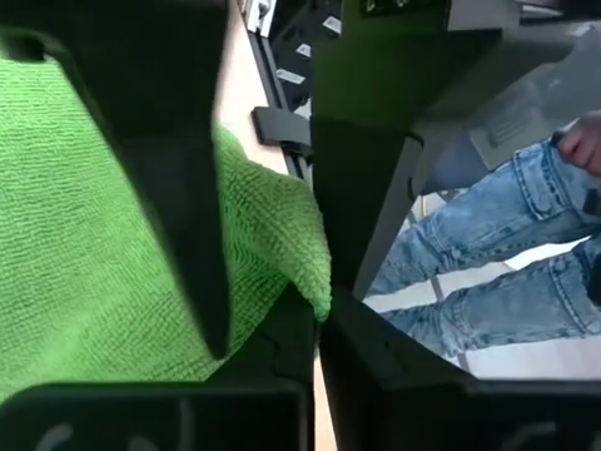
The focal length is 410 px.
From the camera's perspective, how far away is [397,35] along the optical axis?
3.51 inches

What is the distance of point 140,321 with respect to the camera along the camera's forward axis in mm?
131

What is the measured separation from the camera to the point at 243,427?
0.036 metres

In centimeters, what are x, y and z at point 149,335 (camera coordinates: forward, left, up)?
(12.9, 4.9, -3.6)

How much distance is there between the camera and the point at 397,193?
9.8 cm

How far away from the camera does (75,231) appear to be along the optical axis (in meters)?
0.139

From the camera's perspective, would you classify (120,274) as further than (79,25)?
Yes

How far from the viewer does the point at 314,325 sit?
0.080m

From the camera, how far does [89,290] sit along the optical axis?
135 millimetres

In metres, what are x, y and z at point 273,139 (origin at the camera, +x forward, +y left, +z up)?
(0.258, 0.018, 0.054)

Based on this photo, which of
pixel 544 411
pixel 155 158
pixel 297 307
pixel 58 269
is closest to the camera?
pixel 544 411

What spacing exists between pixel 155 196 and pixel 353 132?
5.4 cm

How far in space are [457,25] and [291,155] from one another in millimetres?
196

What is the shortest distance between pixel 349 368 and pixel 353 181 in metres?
0.049

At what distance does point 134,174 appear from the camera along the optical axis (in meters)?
0.065

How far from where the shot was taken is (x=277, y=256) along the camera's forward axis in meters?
0.100

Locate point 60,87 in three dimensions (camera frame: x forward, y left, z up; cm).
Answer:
(15.2, 9.4, 5.4)

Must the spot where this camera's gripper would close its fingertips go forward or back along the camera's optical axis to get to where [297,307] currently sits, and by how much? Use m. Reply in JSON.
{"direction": "back", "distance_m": 0.024}

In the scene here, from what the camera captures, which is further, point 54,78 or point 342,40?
point 54,78

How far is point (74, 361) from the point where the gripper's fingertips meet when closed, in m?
0.080

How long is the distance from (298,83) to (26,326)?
1.522 ft

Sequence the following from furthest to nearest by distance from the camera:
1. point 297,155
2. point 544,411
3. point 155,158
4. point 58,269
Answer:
point 297,155 > point 58,269 > point 155,158 > point 544,411

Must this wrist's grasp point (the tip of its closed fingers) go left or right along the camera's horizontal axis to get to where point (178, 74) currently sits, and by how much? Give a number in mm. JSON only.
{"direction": "left", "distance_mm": 21}

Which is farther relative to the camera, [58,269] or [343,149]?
[58,269]

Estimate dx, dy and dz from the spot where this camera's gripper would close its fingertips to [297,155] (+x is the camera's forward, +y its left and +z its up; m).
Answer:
(0.165, 0.006, 0.067)

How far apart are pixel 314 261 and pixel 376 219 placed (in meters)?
0.018
